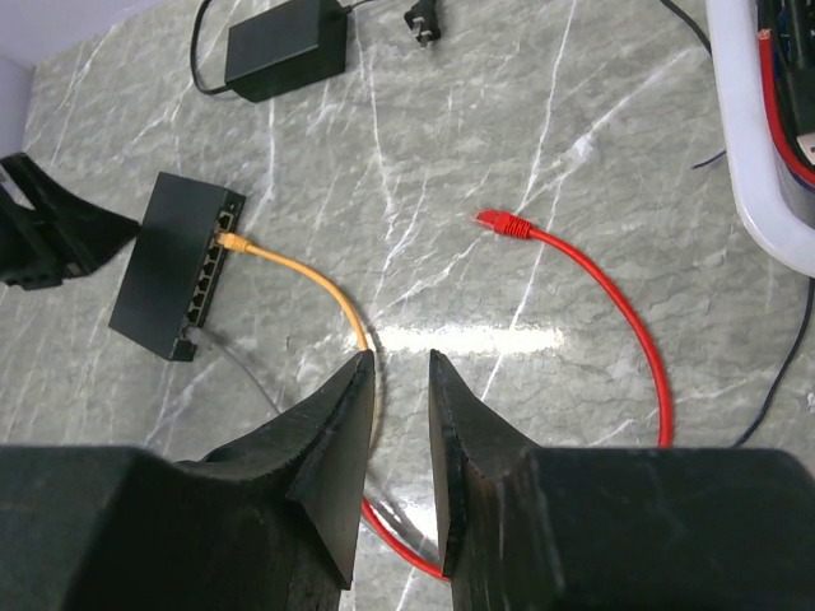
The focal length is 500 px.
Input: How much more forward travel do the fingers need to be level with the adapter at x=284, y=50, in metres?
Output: 0.334 m
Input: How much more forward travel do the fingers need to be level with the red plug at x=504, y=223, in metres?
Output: 0.167 m
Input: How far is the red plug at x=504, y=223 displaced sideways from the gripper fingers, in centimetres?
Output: right 6.1 cm
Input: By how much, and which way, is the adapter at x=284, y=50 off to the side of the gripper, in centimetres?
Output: left 10.5 cm
